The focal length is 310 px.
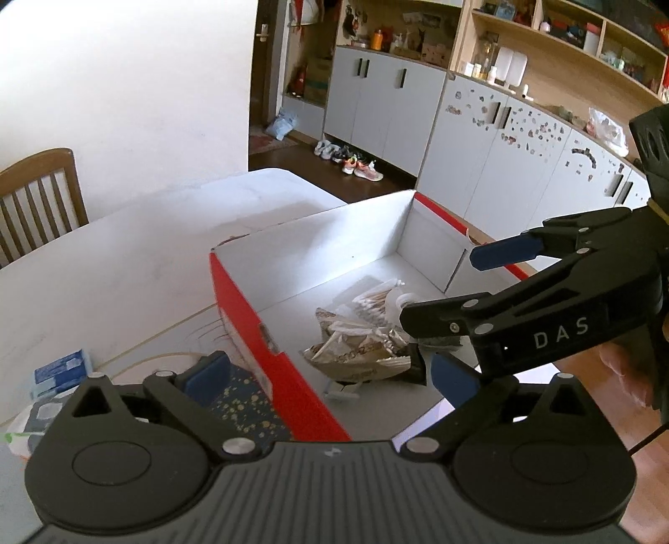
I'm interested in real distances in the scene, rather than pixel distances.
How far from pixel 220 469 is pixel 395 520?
0.035m

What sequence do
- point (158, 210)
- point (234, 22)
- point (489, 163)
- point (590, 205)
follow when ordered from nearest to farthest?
point (158, 210) → point (234, 22) → point (590, 205) → point (489, 163)

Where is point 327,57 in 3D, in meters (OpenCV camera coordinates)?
(-0.043, -1.767, 2.016)

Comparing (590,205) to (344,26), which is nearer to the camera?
(590,205)

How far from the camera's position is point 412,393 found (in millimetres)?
285

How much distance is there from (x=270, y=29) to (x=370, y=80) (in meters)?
1.193

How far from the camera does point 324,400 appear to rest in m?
0.274

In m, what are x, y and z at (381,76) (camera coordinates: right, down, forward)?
(0.324, -1.361, 1.745)

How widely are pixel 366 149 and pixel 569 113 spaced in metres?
1.437

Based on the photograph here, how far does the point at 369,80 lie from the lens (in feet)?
5.982

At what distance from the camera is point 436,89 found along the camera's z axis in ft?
5.061

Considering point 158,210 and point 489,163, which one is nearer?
point 158,210

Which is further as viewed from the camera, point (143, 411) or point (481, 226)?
point (481, 226)

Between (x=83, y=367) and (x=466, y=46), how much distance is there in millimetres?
2103

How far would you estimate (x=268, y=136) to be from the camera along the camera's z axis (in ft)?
8.432

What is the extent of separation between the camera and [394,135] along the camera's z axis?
1.907 m

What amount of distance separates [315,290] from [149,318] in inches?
7.69

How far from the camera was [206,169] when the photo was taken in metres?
1.048

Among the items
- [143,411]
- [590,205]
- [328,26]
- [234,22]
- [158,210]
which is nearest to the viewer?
[143,411]

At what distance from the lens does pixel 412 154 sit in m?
1.883

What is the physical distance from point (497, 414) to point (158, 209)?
0.524m

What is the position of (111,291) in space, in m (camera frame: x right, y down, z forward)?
(-0.276, 0.012, 0.321)

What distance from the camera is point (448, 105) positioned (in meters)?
1.540
